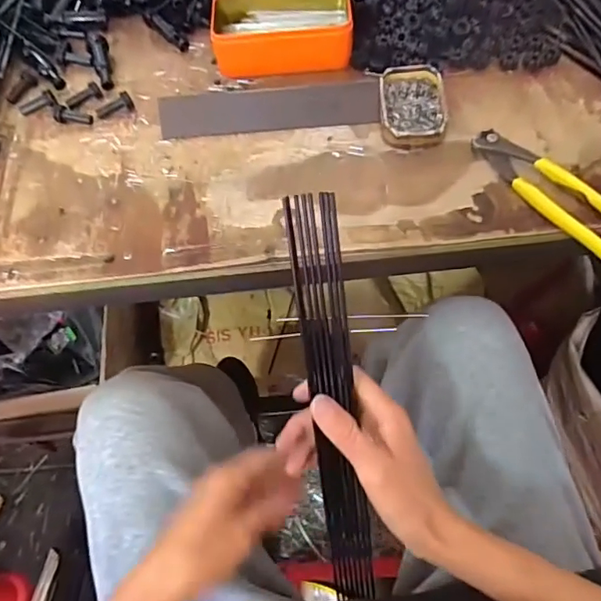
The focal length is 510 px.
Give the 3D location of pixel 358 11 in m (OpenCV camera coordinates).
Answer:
(0.059, -0.295, 0.517)

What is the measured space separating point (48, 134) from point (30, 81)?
0.08 meters

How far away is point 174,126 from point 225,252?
0.16m

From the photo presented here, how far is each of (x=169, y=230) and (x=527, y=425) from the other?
35.4cm

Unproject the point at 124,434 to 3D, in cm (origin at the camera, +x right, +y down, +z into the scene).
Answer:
(-15.1, 11.5, 44.3)

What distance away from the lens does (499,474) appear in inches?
16.64

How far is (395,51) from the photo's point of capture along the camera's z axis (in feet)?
1.70

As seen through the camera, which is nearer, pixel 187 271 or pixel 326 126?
pixel 187 271

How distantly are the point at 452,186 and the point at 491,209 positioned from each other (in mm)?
42

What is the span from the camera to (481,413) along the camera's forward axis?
0.44m

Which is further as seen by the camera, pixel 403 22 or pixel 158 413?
pixel 403 22

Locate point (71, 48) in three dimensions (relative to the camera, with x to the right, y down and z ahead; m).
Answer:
(-0.258, -0.284, 0.573)

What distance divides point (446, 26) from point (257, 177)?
252 millimetres

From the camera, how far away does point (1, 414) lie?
0.97 meters

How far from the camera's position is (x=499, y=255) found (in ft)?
3.69

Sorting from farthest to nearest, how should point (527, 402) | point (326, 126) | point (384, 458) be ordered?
point (326, 126) → point (527, 402) → point (384, 458)

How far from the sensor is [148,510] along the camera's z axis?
42.7 cm

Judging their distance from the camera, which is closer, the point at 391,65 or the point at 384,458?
the point at 384,458

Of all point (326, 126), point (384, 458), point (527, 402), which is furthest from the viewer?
point (326, 126)

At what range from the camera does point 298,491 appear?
41.6 centimetres

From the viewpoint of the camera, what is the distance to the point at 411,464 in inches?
13.47

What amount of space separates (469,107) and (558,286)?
717 millimetres

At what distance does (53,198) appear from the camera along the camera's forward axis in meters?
0.49
